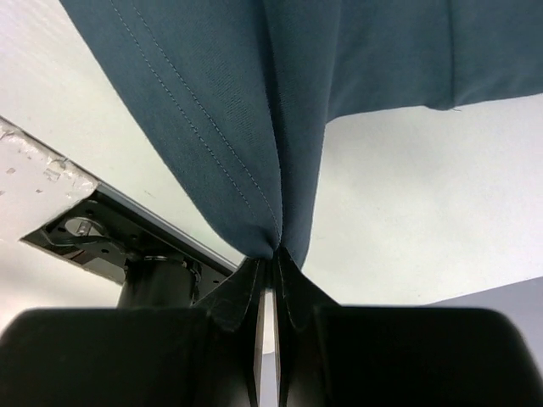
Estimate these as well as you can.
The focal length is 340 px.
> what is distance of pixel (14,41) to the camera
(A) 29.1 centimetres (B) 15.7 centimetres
(B)
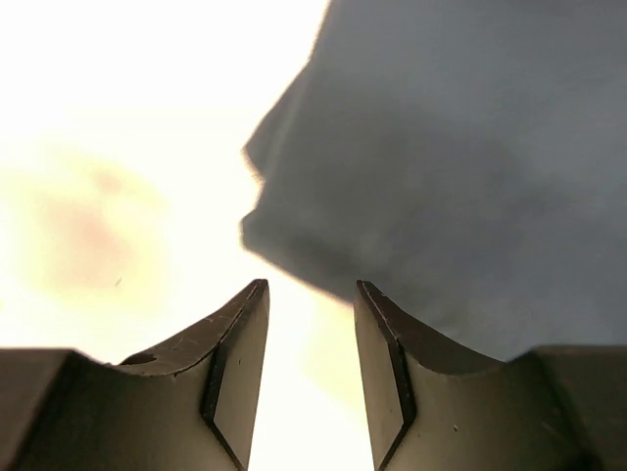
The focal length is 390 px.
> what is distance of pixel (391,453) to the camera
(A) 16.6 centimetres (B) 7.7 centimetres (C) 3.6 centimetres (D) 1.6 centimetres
(B)
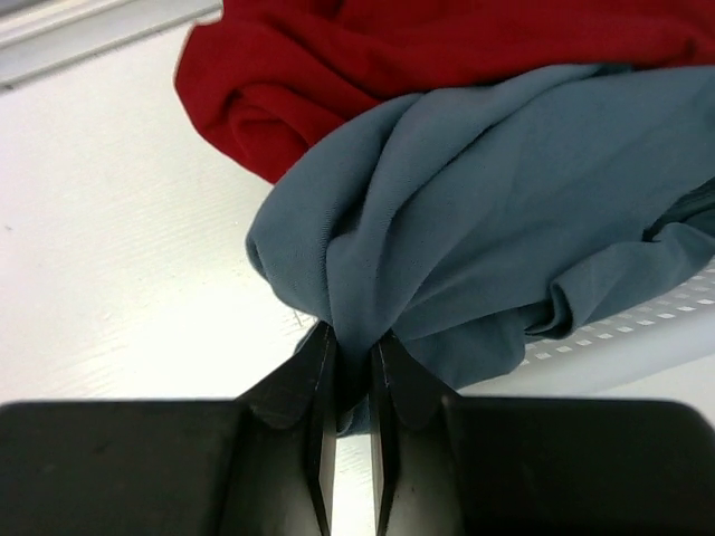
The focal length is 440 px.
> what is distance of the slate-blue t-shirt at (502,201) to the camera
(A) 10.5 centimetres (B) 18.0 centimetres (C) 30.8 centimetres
(B)
